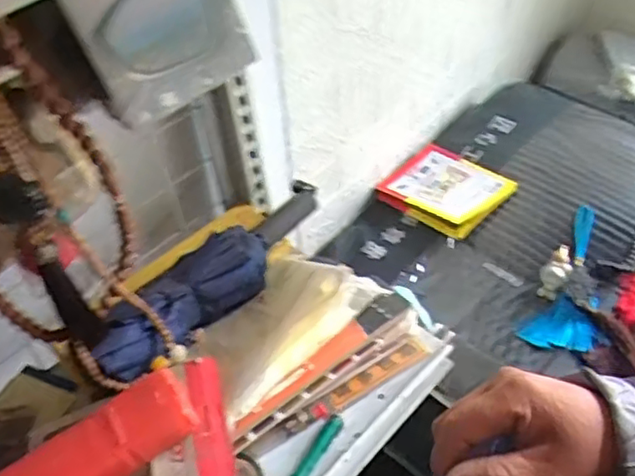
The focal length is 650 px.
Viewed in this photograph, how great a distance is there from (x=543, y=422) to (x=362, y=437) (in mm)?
275

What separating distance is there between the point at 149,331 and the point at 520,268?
24.36 inches

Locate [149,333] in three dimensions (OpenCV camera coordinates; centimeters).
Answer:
(-16.4, 9.3, 63.2)

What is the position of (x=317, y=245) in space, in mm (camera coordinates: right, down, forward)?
(-1, 12, 1108)

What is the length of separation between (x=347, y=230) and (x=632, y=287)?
1.519ft

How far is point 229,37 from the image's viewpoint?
1.678 ft

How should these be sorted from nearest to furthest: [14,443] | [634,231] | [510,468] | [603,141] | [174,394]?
[510,468] < [174,394] < [14,443] < [634,231] < [603,141]

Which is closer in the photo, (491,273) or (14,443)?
(14,443)

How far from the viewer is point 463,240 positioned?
1058mm

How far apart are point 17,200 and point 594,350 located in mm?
753

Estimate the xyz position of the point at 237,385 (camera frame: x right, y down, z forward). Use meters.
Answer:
(-0.073, 0.136, 0.596)

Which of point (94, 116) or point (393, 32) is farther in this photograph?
point (393, 32)

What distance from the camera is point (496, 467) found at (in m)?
0.379

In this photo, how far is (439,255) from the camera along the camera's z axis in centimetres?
105.6

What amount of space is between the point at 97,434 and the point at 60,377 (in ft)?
0.593

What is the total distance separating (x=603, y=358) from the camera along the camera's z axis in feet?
2.916

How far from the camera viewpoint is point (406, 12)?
99.4 centimetres

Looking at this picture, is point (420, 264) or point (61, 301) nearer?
point (61, 301)

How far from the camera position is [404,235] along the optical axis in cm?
110.4

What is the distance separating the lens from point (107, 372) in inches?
23.68

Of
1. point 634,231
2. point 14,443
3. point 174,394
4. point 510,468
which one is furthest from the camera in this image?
point 634,231

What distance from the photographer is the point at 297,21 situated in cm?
82.4

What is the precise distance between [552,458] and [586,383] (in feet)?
0.199
